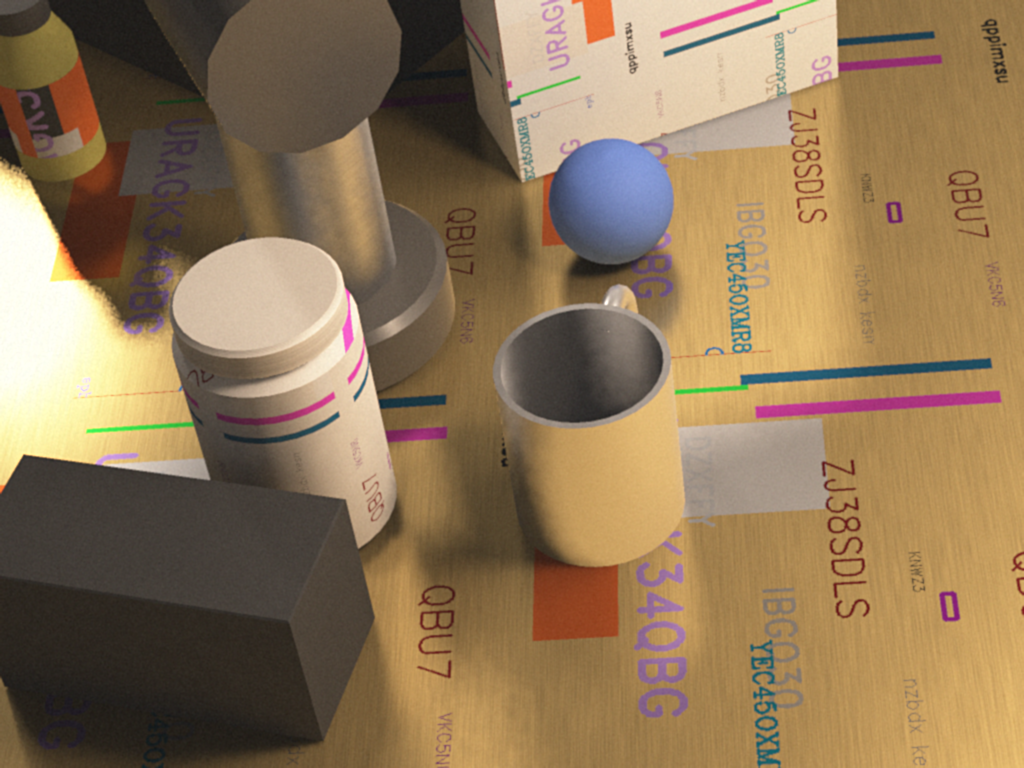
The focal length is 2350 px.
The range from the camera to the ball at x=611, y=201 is 1036 millimeters.
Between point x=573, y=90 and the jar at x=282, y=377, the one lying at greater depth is point x=573, y=90.
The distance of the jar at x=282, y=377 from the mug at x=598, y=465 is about 126 millimeters.
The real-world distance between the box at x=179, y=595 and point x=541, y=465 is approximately 150 millimeters.
